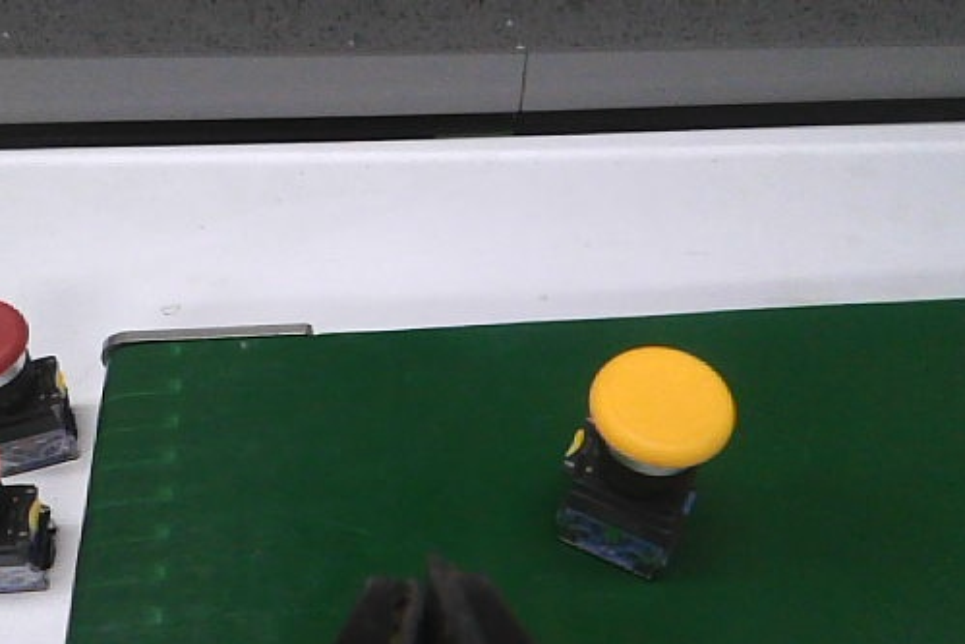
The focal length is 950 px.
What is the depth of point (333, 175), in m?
0.51
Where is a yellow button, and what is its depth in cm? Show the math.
Pixel: (660, 405)
Opposite edges: (590, 408), (733, 408)
Span in pixels = 733 - 590 = 143 px
Actual span ~ 3.9 cm
Depth = focal length * actual span / span in pixels = 950 * 3.9 / 143 = 25.9 cm
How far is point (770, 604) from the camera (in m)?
0.30
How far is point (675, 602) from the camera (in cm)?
30.0
